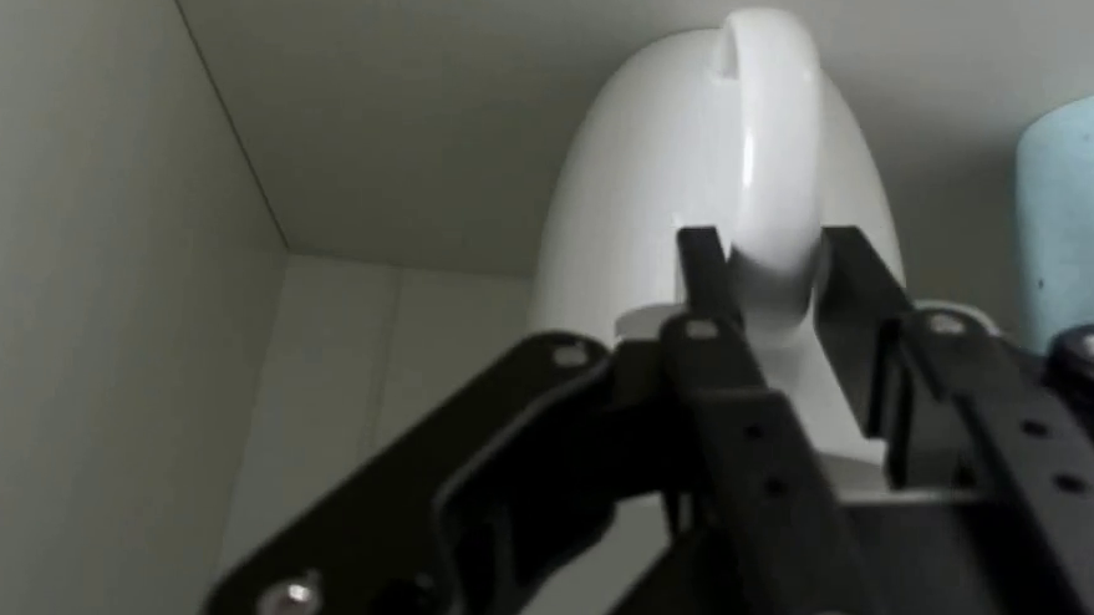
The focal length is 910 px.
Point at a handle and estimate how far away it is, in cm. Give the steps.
Pixel: (764, 57)
Opposite edges: (763, 9), (790, 339)
Size in pixels = sqrt((790 - 763)^2 + (339 - 9)^2) = 331 px
Actual size ≈ 6.5 cm
Depth = focal length * actual size / size in pixels = 910 * 6.5 / 331 = 17.9 cm
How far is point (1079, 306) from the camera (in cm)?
22.5
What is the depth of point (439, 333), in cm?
38.4
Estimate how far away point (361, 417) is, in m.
0.364
